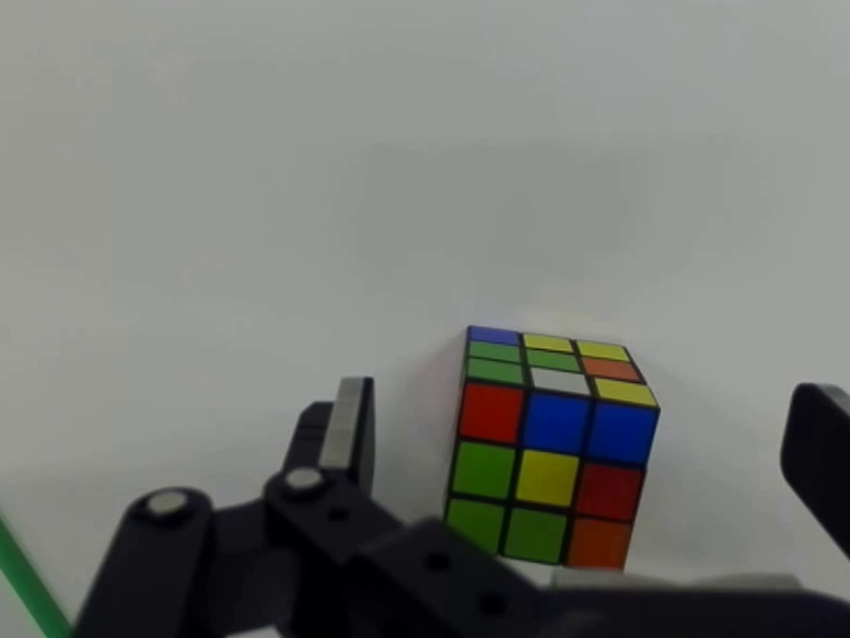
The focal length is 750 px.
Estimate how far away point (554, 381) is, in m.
0.21
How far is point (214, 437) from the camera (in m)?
0.28
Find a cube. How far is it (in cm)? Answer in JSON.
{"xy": [560, 407], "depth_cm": 20.4}
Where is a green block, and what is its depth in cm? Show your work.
Location: (536, 528)
Edges: (508, 530), (562, 541)
Span in pixels = √((562 − 508)² + (541 − 530)²) = 55 px
True span ≈ 1.6 cm
Depth = focal length × true span / span in pixels = 750 × 1.6 / 55 = 21.8 cm
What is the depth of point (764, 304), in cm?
24.6
